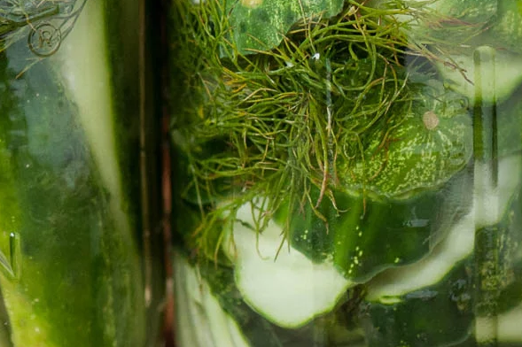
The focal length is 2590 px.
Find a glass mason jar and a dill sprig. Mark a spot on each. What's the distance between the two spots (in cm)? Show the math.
Glass mason jar: pixel (376, 86), depth ~ 48.2 cm
Dill sprig: pixel (288, 103), depth ~ 48.4 cm
Offset across the image ~ 1.7 cm
Depth offset = 48.4 - 48.2 = 0.2 cm
Distance = sqrt(offset across the image**2 + depth offset**2) = sqrt(1.7**2 + 0.2**2) = 1.7 cm
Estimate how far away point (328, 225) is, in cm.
48.8
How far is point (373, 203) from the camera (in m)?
0.485
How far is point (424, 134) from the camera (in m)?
0.487
